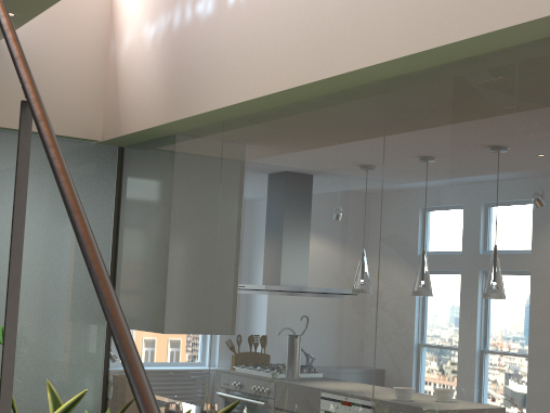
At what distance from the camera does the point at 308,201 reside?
12.1 feet

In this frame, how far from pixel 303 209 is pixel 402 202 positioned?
2.00ft

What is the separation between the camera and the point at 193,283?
4.47 m

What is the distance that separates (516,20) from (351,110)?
1.00 meters

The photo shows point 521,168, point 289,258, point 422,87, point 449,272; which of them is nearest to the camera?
point 521,168

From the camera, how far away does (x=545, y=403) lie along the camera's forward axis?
8.42 ft

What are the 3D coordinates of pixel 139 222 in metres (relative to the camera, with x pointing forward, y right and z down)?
(5.07, -0.70, 0.09)

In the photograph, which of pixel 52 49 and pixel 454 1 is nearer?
pixel 454 1

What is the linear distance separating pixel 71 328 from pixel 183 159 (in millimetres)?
1185

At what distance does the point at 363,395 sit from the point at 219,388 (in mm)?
1046

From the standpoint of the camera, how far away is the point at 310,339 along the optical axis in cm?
359

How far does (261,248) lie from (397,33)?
1247mm

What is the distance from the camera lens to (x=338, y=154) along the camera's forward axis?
3.55m

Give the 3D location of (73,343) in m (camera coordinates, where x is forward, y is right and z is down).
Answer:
(5.18, -1.06, 0.72)

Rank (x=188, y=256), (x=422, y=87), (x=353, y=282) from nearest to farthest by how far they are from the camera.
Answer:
(x=422, y=87), (x=353, y=282), (x=188, y=256)

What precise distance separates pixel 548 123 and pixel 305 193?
4.12ft

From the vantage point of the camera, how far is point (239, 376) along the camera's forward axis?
13.2ft

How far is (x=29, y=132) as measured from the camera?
1.89m

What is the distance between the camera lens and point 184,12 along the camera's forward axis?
446 centimetres

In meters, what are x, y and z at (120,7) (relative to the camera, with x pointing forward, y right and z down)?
(5.16, -0.80, -1.05)

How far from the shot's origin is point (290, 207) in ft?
12.5

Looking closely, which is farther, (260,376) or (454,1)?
(260,376)

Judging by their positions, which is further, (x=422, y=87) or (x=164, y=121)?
(x=164, y=121)
